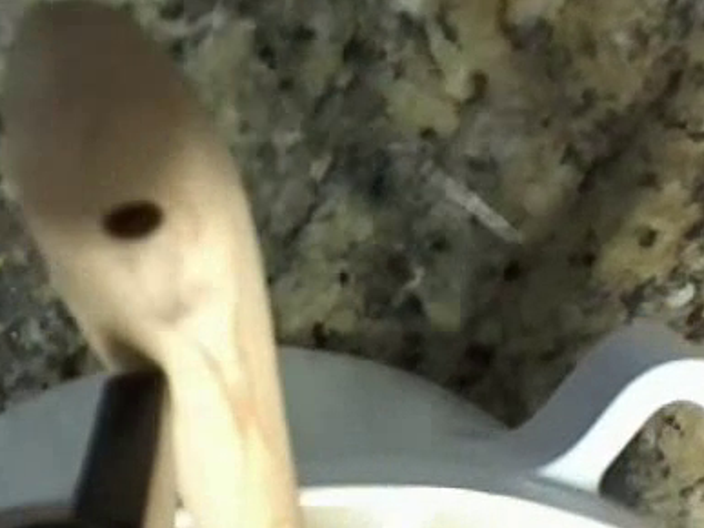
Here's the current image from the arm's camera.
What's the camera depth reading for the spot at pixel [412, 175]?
31.8 centimeters
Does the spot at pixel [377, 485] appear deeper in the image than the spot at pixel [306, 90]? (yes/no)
no
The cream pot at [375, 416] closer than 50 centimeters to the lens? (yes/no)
yes
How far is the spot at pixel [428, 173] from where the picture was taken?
31.9 centimeters
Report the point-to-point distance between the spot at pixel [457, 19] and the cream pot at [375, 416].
9.6 centimeters
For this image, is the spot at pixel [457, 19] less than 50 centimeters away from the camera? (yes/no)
yes
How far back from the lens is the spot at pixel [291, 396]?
27.6 centimeters
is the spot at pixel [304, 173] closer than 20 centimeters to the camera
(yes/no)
no
